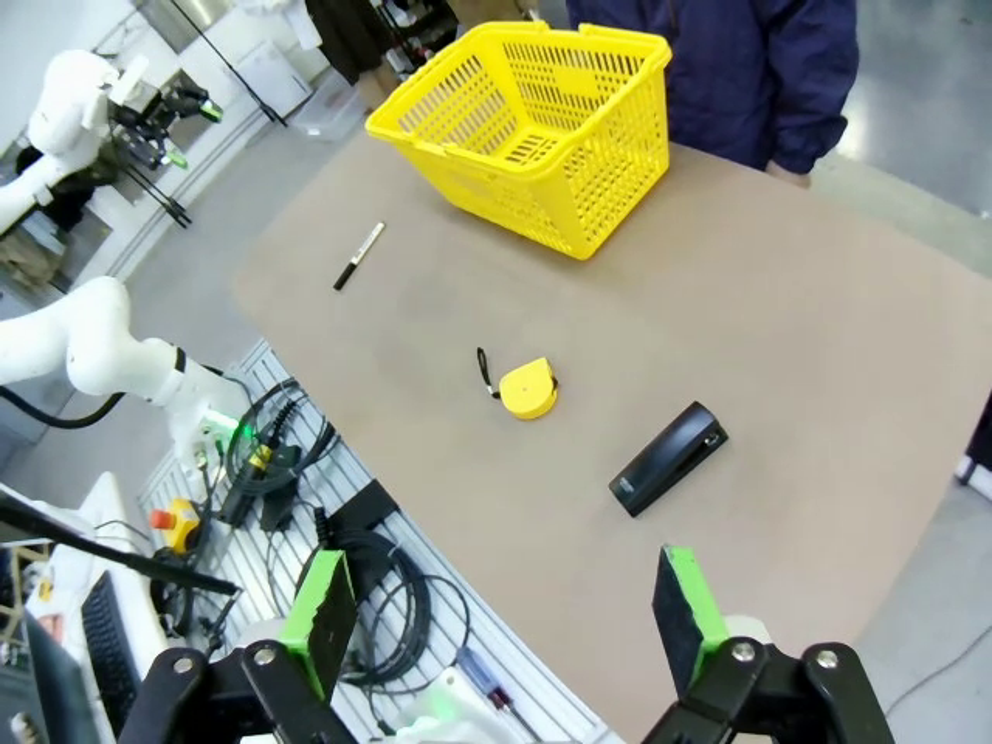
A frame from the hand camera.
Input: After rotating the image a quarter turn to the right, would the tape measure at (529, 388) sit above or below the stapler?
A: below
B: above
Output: B
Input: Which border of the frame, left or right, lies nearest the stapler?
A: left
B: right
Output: B
